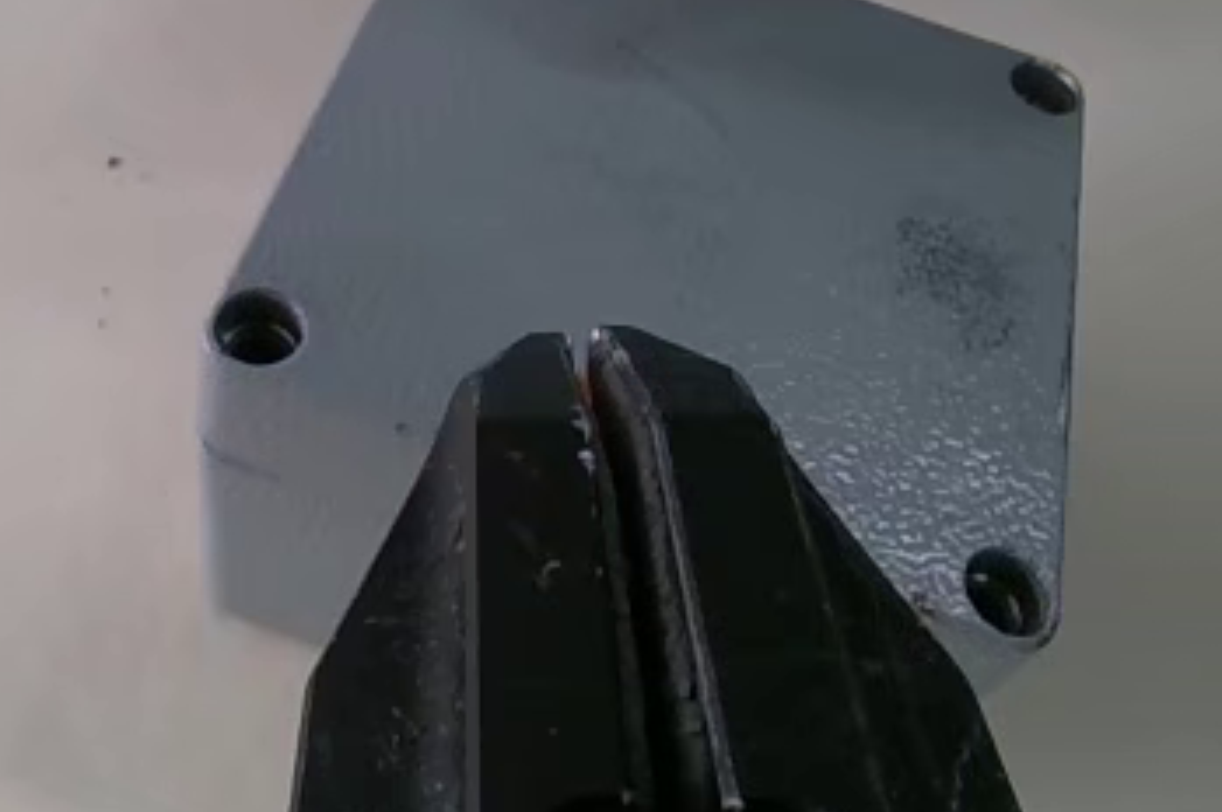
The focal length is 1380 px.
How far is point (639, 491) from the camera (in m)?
0.08
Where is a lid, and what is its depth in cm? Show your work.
Position in the image: (677, 222)
Edges: (246, 250), (1071, 298)
Size in the image = √((1071 − 246)² + (298 − 250)²) = 826 px
Real size ≈ 8.2 cm
Distance = focal length × real size ÷ size in the image = 1380 × 8.2 ÷ 826 = 13.7 cm
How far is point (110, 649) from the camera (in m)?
0.16
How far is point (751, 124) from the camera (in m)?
0.14
